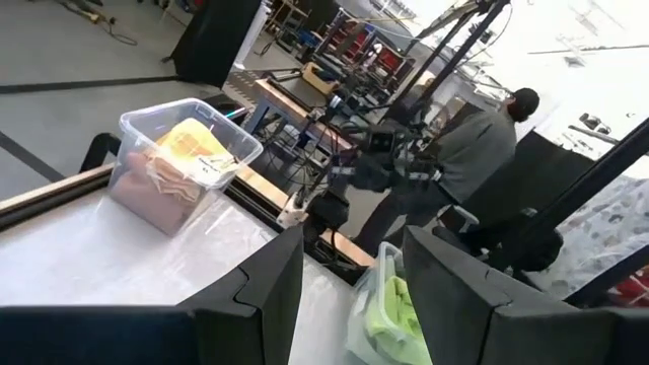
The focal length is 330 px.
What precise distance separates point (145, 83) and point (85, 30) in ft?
2.756

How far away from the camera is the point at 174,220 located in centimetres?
56.6

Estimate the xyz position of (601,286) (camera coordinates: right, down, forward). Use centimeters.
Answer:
(190.1, 69.8, 224.4)

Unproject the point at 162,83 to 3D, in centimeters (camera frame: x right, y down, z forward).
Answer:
(-159.6, -99.1, 317.8)

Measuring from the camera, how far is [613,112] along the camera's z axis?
3.766m

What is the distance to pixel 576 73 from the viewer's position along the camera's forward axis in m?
4.008

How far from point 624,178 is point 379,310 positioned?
308.9cm

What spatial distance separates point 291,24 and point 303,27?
200mm

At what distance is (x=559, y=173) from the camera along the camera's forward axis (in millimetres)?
3086

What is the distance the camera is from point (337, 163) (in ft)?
1.936

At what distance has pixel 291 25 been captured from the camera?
486.4 cm

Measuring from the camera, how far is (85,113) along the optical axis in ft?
7.111

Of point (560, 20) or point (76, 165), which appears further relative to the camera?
point (560, 20)

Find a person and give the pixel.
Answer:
(477, 142)

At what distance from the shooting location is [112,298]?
443mm

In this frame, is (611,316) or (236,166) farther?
(236,166)

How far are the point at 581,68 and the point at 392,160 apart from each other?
473.3cm

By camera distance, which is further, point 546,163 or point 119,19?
point 119,19
